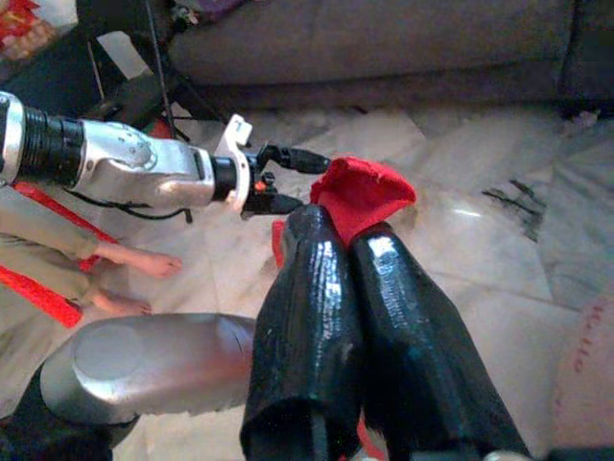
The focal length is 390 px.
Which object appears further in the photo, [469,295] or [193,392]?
[469,295]

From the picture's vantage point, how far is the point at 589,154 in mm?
1015

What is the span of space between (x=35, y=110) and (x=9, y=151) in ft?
0.122

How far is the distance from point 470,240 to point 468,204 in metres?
0.119

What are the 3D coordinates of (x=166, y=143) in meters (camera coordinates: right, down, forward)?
(-0.131, -0.077, 0.360)

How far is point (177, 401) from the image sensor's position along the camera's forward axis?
35.3cm

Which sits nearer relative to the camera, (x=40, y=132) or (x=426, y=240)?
(x=40, y=132)

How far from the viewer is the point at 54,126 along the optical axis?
0.955 ft

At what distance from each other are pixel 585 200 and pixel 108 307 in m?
1.426

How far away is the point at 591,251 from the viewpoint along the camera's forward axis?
0.887 m

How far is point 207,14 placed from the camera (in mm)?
1427

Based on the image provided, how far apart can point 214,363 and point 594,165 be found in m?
1.073

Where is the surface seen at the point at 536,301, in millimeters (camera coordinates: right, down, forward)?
(518, 169, 870)

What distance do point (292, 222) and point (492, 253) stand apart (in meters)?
0.999

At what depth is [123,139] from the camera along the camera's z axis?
0.323 meters

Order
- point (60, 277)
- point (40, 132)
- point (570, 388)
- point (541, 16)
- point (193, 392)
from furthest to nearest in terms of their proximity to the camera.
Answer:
1. point (60, 277)
2. point (541, 16)
3. point (570, 388)
4. point (193, 392)
5. point (40, 132)

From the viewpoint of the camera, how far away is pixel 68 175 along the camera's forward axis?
0.303 m

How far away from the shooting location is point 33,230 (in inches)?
43.13

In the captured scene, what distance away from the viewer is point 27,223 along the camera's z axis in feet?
3.549

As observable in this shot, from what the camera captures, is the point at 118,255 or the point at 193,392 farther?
the point at 118,255

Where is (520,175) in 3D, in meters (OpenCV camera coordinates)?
(0.584, -0.139, 1.056)

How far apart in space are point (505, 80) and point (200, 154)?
1.012 meters

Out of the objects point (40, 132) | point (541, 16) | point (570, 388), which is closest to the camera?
point (40, 132)
